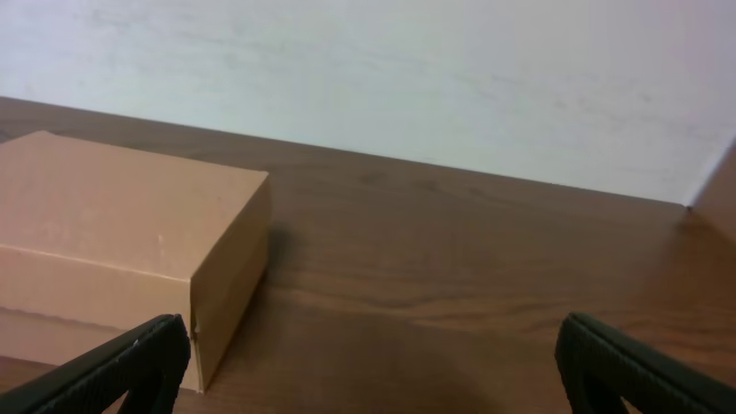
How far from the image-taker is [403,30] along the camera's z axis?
1.723 ft

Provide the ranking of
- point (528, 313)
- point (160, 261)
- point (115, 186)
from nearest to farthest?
point (160, 261)
point (115, 186)
point (528, 313)

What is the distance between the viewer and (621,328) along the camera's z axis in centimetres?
35.5

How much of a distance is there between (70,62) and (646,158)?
926mm

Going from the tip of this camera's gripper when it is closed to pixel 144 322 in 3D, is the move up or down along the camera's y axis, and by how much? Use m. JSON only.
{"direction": "down", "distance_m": 0.029}

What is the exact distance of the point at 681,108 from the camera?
1.836ft

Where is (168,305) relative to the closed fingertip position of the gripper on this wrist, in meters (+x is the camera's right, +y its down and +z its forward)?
(-0.102, 0.017, 0.099)

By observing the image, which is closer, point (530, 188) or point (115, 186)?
point (115, 186)

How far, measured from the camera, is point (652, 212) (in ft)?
1.950

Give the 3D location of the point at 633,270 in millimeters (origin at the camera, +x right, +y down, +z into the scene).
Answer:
(322, 78, 443)

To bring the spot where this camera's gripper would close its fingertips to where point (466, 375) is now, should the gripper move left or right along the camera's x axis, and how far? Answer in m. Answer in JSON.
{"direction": "right", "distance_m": 0.078}

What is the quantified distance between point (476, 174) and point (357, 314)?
1.259ft

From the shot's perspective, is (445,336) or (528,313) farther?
(528,313)

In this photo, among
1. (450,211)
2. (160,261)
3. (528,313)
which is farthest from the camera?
(450,211)

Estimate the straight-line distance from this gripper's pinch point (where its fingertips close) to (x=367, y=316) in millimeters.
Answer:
235

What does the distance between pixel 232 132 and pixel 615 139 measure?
61.8 cm

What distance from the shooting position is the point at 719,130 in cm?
57.3

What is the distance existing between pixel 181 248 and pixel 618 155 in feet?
2.155

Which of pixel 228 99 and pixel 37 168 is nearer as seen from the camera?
pixel 37 168

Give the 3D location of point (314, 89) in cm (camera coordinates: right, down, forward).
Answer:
(-7.7, -17.8, 57.2)

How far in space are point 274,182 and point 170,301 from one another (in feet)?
1.037

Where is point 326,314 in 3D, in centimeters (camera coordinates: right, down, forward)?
(-3.3, 9.3, 31.8)

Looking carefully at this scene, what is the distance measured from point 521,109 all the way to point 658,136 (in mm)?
224

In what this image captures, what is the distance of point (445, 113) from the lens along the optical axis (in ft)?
1.907

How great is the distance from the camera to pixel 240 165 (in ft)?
1.723

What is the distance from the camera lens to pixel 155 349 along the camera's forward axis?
79mm

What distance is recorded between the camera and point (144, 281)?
0.189 m
